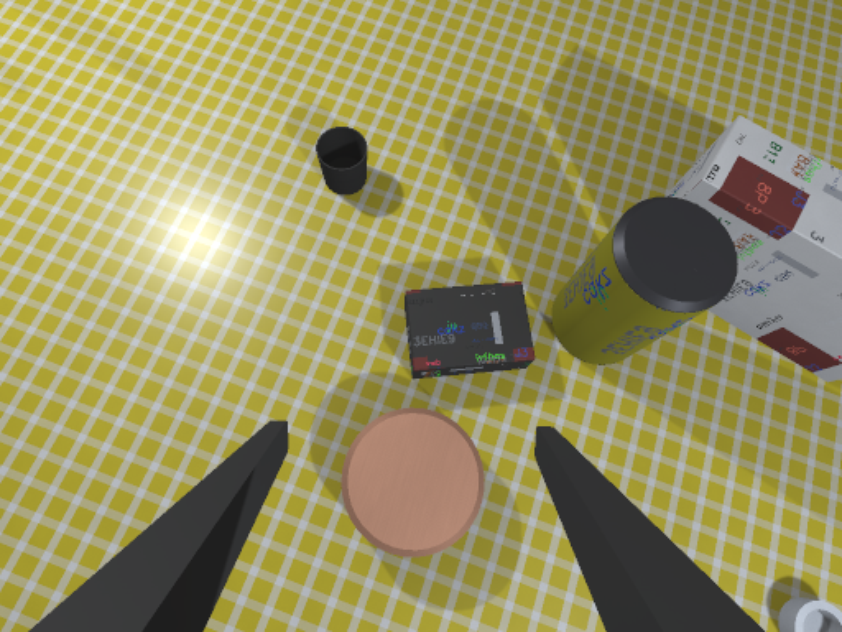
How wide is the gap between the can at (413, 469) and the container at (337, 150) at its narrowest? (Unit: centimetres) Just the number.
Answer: 16.9
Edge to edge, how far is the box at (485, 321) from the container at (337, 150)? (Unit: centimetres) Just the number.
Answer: 9.5
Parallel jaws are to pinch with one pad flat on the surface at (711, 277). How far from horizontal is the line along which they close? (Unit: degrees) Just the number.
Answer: 90
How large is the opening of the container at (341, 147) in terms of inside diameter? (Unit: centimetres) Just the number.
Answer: 3.4
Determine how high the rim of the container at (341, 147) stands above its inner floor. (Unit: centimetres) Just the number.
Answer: 3.3
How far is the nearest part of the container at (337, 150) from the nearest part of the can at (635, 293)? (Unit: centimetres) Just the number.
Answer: 16.5
